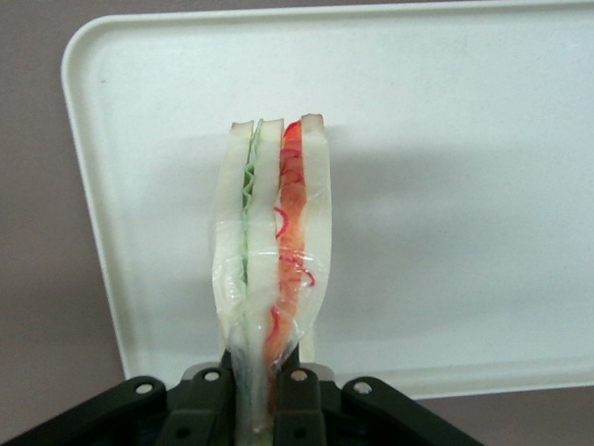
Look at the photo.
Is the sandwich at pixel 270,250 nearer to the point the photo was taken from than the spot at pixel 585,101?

Yes.

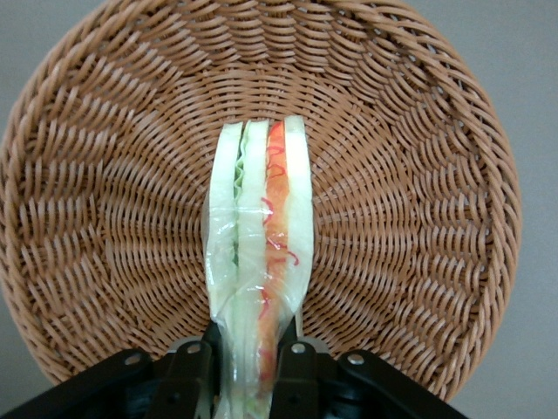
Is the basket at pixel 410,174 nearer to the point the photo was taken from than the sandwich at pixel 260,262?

No.

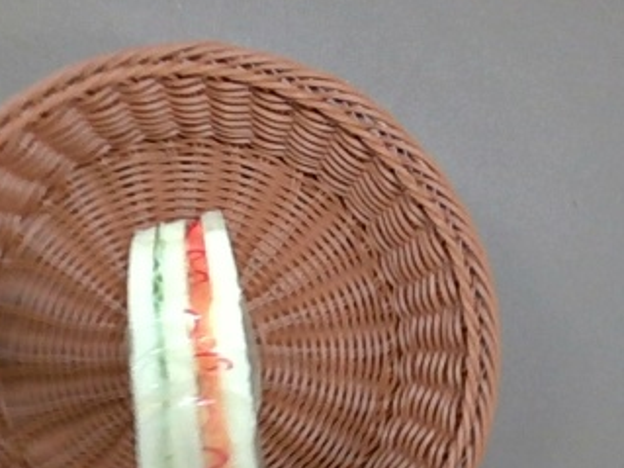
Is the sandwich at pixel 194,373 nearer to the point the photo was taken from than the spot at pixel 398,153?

Yes.

